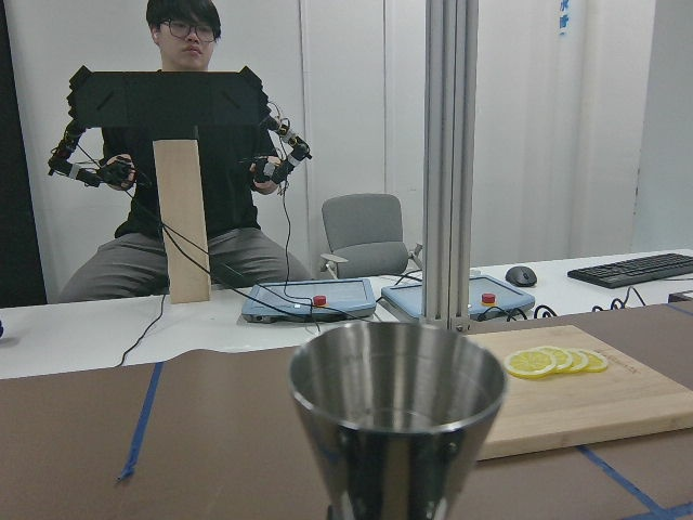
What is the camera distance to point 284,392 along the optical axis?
0.576 metres

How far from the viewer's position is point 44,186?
2239 millimetres

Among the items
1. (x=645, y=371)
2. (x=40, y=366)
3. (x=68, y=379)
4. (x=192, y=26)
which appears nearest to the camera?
(x=645, y=371)

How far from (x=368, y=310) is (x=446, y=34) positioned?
620 mm

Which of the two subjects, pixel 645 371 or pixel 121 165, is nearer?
pixel 645 371

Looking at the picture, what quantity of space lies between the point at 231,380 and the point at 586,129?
2436 mm

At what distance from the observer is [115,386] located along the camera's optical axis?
23.65 inches

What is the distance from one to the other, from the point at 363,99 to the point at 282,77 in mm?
417

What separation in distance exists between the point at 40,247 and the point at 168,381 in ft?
6.748

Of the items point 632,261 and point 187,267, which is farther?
point 632,261

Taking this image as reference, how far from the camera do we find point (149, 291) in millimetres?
1451

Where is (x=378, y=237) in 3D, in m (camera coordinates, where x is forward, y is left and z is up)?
(2.505, -0.156, 0.125)

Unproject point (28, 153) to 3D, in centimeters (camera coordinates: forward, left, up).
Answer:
(219.3, 139.2, 48.0)

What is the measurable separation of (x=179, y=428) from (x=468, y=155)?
477mm

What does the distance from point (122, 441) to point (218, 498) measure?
0.467 feet

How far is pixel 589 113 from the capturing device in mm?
2457

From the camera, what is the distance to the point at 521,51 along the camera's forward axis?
269.9 centimetres

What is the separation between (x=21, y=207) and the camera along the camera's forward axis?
2.135m

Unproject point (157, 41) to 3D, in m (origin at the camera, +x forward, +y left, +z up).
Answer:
(1.418, 0.535, 0.624)

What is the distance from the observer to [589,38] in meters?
2.396

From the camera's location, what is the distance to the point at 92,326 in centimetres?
110.2

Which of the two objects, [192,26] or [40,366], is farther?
[192,26]

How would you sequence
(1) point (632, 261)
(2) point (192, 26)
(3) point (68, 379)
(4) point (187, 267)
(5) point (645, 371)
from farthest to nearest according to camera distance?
(1) point (632, 261) > (2) point (192, 26) > (4) point (187, 267) > (3) point (68, 379) > (5) point (645, 371)
